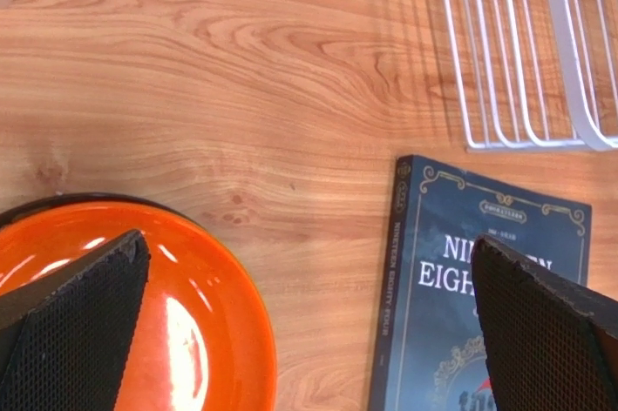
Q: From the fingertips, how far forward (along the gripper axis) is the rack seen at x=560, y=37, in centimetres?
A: Something like 14.8 centimetres.
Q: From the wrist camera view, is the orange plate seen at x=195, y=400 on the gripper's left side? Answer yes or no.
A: yes
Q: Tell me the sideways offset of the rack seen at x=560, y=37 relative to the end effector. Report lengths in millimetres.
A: Estimate: 121 millimetres to the right.
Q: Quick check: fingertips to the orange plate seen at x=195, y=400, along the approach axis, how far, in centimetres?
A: 1.0 centimetres ahead.
